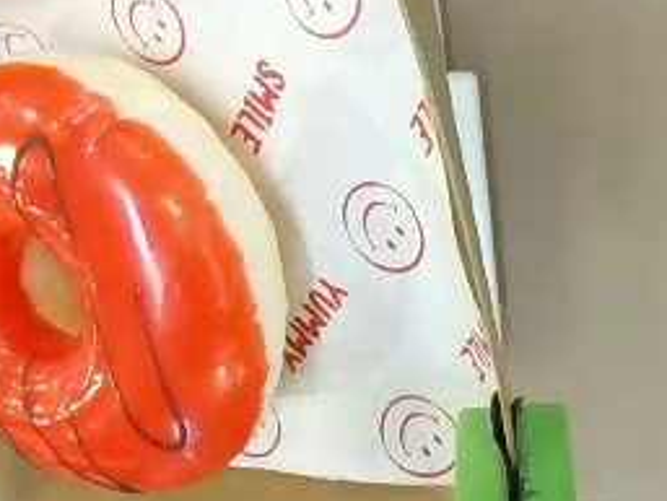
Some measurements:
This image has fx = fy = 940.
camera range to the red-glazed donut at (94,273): 6.2 in
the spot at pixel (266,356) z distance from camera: 6.5 in
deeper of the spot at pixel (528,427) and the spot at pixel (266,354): the spot at pixel (266,354)
